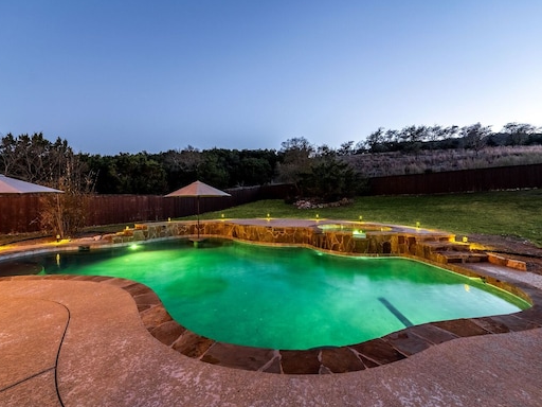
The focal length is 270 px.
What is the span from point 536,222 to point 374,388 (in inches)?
410

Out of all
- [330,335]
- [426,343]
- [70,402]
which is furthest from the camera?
[330,335]

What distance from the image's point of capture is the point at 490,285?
446cm

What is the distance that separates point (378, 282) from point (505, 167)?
45.5ft

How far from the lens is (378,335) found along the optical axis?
12.6 feet

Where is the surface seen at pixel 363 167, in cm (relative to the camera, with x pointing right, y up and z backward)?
(971, 379, -2914)

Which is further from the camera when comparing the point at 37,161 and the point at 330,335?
the point at 37,161

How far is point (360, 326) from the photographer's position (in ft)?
13.4

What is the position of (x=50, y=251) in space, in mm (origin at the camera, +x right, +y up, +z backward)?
(-6054, -1317, -7016)

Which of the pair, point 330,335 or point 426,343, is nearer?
point 426,343

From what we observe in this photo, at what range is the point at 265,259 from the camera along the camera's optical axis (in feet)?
24.1

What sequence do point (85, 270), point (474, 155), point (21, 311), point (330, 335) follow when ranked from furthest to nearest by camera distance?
point (474, 155), point (85, 270), point (330, 335), point (21, 311)

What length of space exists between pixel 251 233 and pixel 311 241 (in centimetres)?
211

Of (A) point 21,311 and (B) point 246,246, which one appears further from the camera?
(B) point 246,246

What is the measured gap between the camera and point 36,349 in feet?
7.11

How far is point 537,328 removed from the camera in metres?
2.69

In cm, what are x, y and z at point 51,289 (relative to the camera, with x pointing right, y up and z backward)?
(-309, -121, -361)

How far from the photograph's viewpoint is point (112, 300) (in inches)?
128

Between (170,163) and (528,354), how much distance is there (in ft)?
84.8

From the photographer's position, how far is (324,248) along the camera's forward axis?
302 inches

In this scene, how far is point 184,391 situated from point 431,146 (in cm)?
4326

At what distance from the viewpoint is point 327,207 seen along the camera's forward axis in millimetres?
16180

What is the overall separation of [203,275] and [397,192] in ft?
49.4
